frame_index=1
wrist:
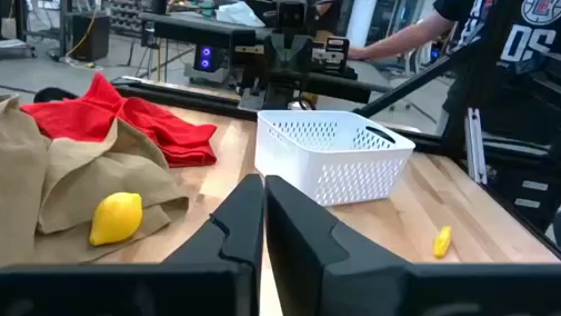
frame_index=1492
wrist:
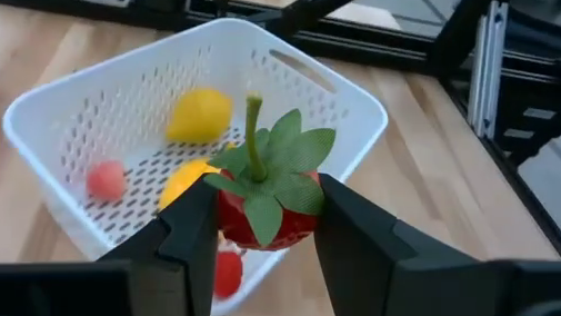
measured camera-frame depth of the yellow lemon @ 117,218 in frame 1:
0.32 meters.
